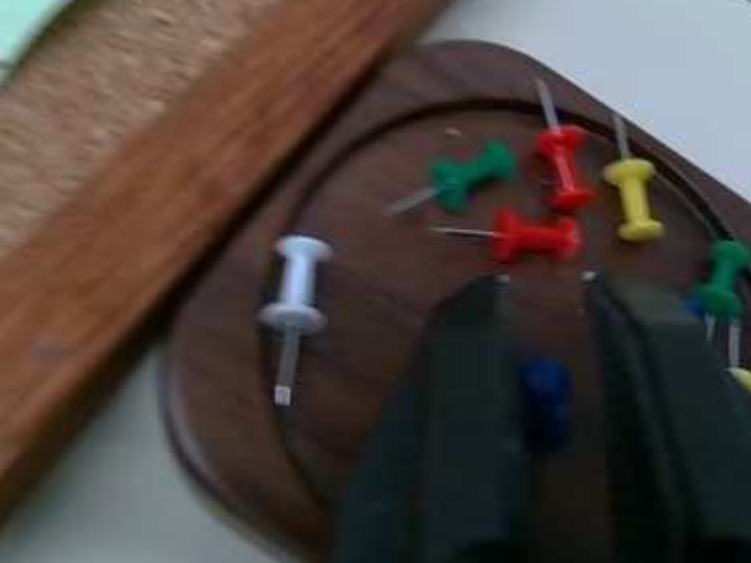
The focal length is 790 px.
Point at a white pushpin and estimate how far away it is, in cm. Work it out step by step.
Pixel: (292, 314)
Edges: (285, 404), (300, 235)
Apparent size = sqrt((300 - 285)^2 + (404 - 235)^2) = 170 px
Actual size ≈ 2.4 cm
Distance from the camera = focal length * actual size / apparent size = 790 * 2.4 / 170 = 11.2 cm
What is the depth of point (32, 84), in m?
0.111
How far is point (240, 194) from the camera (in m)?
0.111
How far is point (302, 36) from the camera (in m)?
0.126
